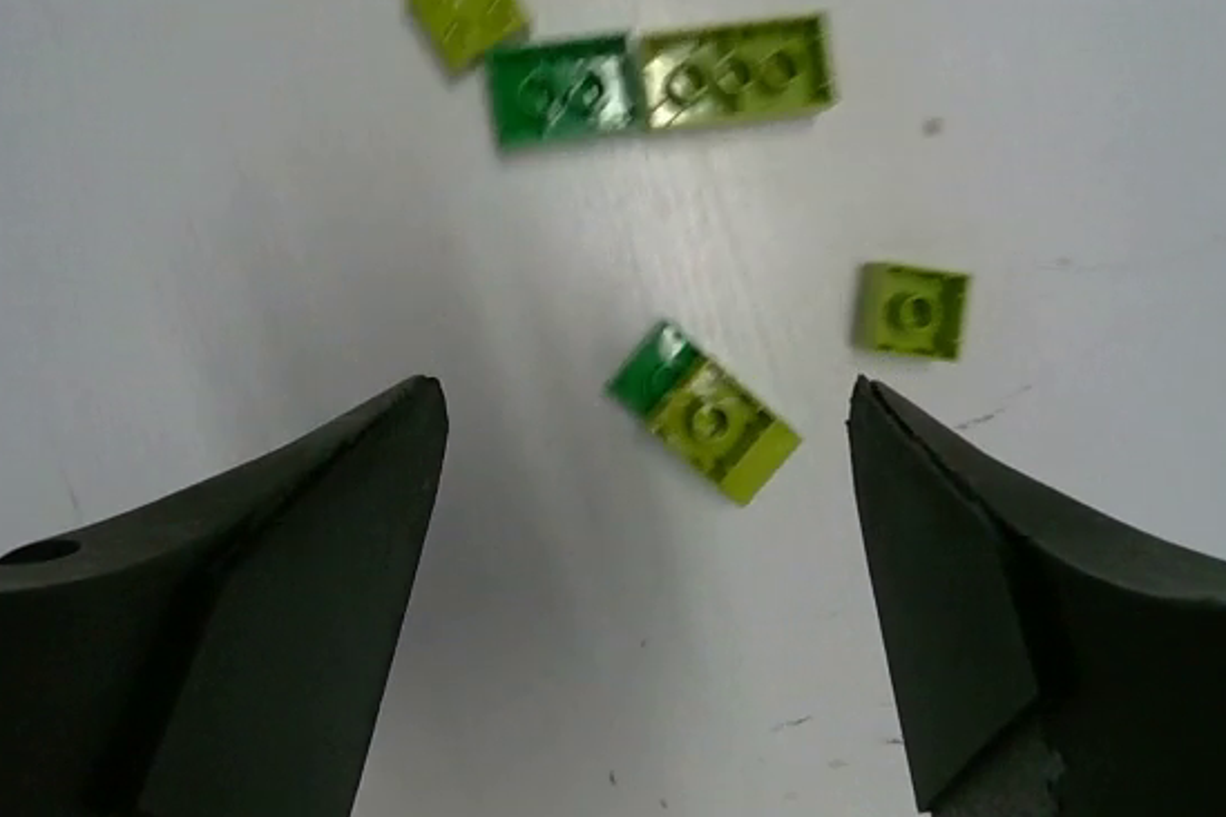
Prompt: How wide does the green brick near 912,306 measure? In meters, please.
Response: 0.037 meters.

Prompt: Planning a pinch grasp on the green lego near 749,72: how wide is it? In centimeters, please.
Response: 3.4 centimeters.

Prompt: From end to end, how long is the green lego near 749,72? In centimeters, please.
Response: 6.3 centimeters.

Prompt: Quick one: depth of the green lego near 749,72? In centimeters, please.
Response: 29.6 centimeters.

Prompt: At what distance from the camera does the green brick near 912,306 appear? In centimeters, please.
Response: 31.0 centimeters.

